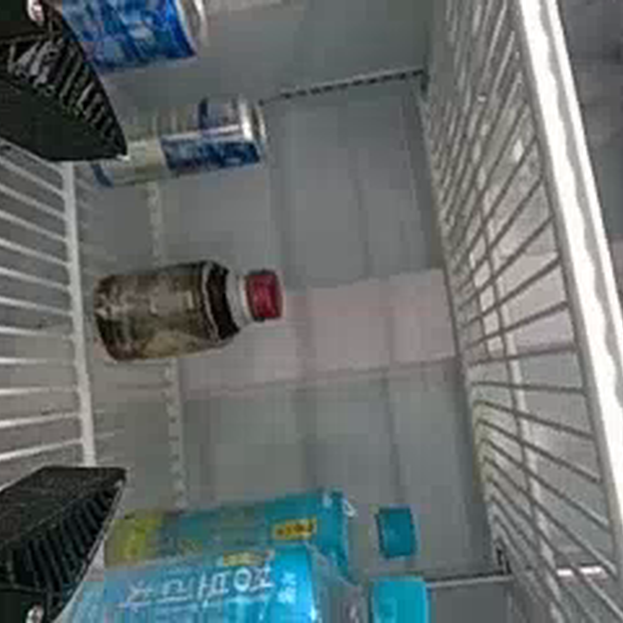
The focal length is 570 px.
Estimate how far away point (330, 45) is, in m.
0.48
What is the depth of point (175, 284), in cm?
39.2
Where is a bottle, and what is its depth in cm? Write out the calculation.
Pixel: (175, 310)
Edges: (98, 323), (282, 292)
Size in pixels = √((282 - 98)² + (323 - 292)²) = 187 px
True size ≈ 13.0 cm
Distance = focal length × true size / size in pixels = 570 × 13.0 / 187 = 39.6 cm
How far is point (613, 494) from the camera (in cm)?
18.4
